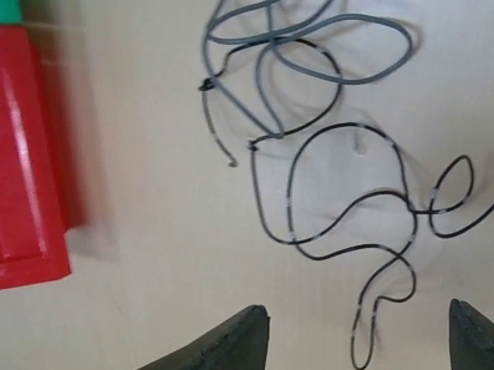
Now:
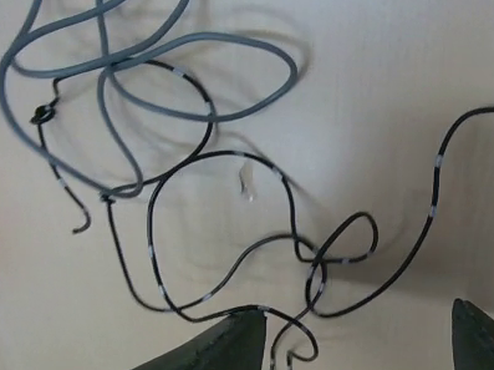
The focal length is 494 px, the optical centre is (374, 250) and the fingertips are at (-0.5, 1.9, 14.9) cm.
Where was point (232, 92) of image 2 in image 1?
[358, 66]
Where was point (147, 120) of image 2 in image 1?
[289, 86]
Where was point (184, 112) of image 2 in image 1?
[320, 73]
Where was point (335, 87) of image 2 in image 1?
[440, 62]
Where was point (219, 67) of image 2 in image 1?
[351, 47]
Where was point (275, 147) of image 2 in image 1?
[388, 119]
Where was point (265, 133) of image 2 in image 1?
[381, 109]
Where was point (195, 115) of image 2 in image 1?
[329, 76]
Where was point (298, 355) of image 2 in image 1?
[389, 297]
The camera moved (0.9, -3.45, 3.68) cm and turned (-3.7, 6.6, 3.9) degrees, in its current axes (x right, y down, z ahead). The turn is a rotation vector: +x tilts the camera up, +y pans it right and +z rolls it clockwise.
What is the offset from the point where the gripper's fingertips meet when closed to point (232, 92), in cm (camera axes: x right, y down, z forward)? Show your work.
Match in image 1: (358, 66)
Lens distortion: small
With the camera's turn undone = (358, 66) rotated by (3.7, -6.6, -3.9) degrees = (285, 30)
Shift in y = 30 - 92 = -62 px
Pixels from centre = 30 - 250 = -220 px
Depth = (focal length * move down - pixels from centre * move ahead) / shift = (494 * (-3.45) - (-220) * 3.68) / (-62) = (-1704.3 - (-809.6)) / (-62) = -894.7 / (-62) = 14.4 cm
Right of the camera = (x - centre x) * depth / focal length = (232 - 374) * 14.4 / 494 = -4.1 cm
Down from the camera = (y - centre y) * depth / focal length = (92 - 250) * 14.4 / 494 = -4.6 cm
Offset = (right, down, depth) - fingertips = (-4.1, -4.6, 14.4) - (-0.5, 1.9, 14.9) = (-3.6, -6.5, -0.5) cm
Between the fingers? no
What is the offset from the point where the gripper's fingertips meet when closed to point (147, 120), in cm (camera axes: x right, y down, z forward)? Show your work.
Match in image 1: (289, 86)
Lens distortion: small
With the camera's turn undone = (289, 86) rotated by (3.7, -6.6, -3.9) degrees = (213, 53)
Shift in y = 53 - 120 = -67 px
Pixels from centre = 53 - 250 = -197 px
Depth = (focal length * move down - pixels from centre * move ahead) / shift = (494 * (-3.45) - (-197) * 3.68) / (-67) = (-1704.3 - (-724.96)) / (-67) = -979.34 / (-67) = 14.6 cm
Right of the camera = (x - centre x) * depth / focal length = (147 - 374) * 14.6 / 494 = -6.7 cm
Down from the camera = (y - centre y) * depth / focal length = (120 - 250) * 14.6 / 494 = -3.8 cm
Offset = (right, down, depth) - fingertips = (-6.7, -3.8, 14.6) - (-0.5, 1.9, 14.9) = (-6.2, -5.7, -0.3) cm
Between the fingers? no
